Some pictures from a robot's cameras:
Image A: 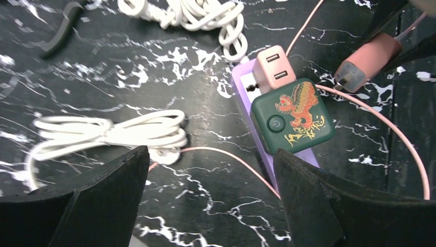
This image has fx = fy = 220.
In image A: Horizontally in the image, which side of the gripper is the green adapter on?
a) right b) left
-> a)
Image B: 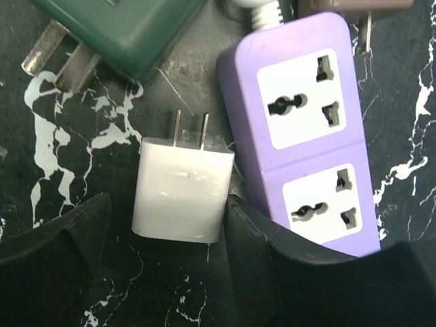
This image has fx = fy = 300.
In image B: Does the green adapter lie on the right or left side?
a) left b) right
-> a)
